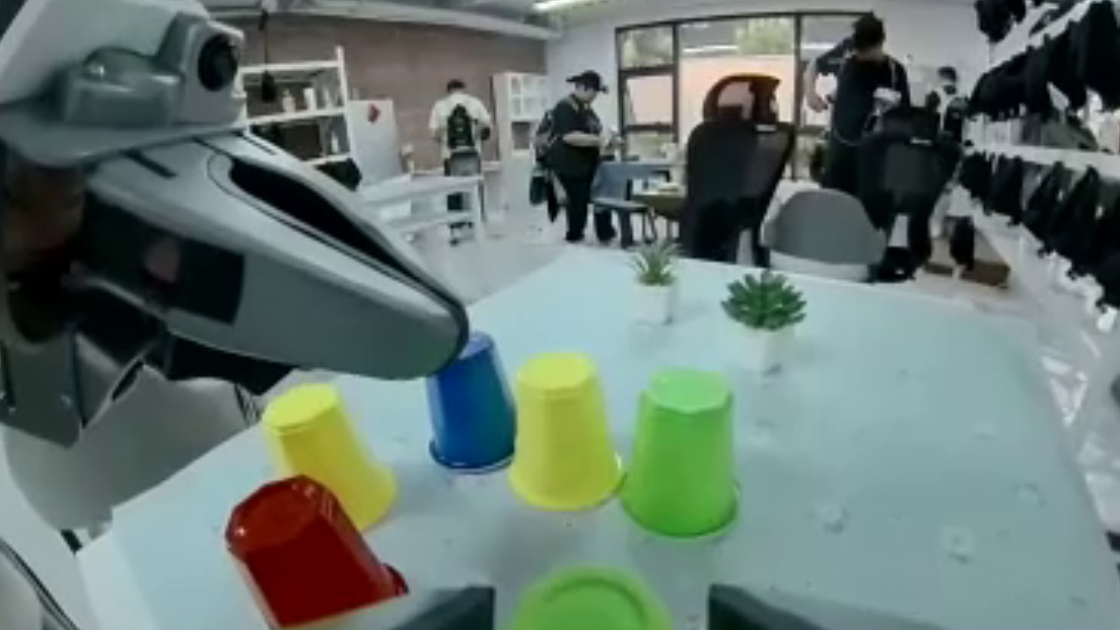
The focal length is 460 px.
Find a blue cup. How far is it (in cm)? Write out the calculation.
Position in the image: (473, 427)
Endpoints: (470, 336), (470, 470)
Size in pixels = 470 - 336 = 134 px
True size ~ 9.0 cm
Depth = focal length * true size / size in pixels = 460 * 9.0 / 134 = 30.9 cm
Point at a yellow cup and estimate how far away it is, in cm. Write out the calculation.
Position in the image: (561, 467)
Endpoints: (518, 432), (607, 432)
Size in pixels = 607 - 518 = 89 px
True size ~ 5.0 cm
Depth = focal length * true size / size in pixels = 460 * 5.0 / 89 = 25.8 cm
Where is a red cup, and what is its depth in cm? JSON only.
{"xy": [299, 546], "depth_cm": 15.2}
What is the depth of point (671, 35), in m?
4.716
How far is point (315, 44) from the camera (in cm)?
332.5
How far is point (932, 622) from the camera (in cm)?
17.7
